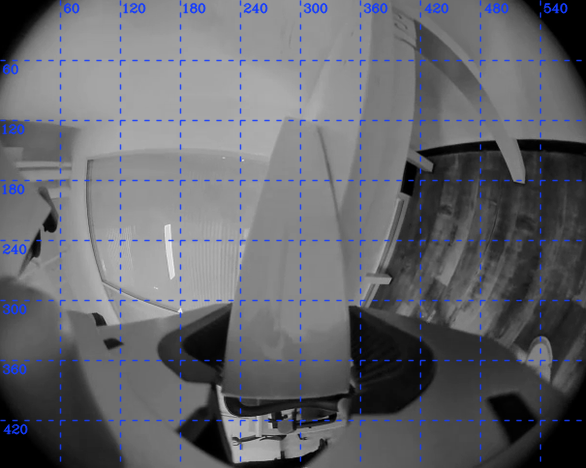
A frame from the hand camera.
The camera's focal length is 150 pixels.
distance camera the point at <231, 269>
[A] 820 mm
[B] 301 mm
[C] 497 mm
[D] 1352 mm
[A] 820 mm
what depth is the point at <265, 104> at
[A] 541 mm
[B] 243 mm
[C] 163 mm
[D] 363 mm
[A] 541 mm
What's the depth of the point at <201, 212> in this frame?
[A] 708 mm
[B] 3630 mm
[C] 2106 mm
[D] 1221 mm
[A] 708 mm
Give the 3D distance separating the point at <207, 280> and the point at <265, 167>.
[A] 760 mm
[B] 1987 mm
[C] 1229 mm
[A] 760 mm
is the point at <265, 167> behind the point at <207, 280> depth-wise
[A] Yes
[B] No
[B] No
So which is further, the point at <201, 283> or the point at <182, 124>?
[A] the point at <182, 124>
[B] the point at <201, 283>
[B] the point at <201, 283>
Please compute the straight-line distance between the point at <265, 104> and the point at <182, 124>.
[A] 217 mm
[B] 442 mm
[B] 442 mm
